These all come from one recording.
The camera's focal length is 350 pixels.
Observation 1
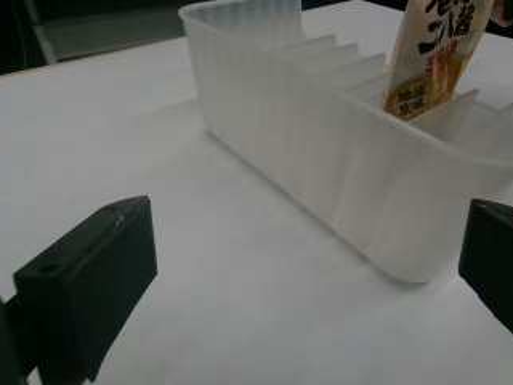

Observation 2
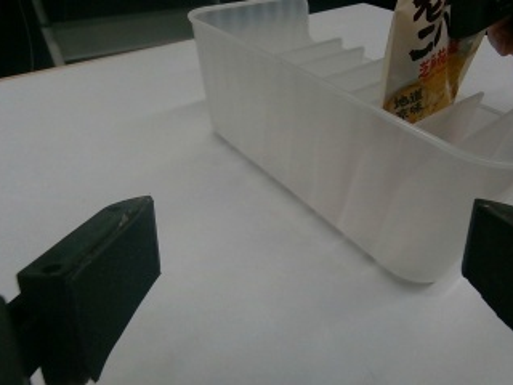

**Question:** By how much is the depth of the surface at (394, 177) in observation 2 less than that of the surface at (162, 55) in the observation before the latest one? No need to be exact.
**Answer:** 27 cm

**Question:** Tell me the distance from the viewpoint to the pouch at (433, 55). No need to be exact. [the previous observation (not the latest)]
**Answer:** 19 cm

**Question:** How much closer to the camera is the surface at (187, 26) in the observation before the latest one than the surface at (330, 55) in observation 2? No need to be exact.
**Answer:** 4 cm

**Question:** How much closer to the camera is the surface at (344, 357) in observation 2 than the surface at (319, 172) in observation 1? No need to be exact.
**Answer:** 4 cm

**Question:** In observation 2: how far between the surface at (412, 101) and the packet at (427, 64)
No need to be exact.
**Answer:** 2 cm

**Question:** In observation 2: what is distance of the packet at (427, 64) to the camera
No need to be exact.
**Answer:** 19 cm

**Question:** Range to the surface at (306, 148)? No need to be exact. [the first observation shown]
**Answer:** 20 cm

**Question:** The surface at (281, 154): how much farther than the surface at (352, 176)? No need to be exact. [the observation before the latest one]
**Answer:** 4 cm

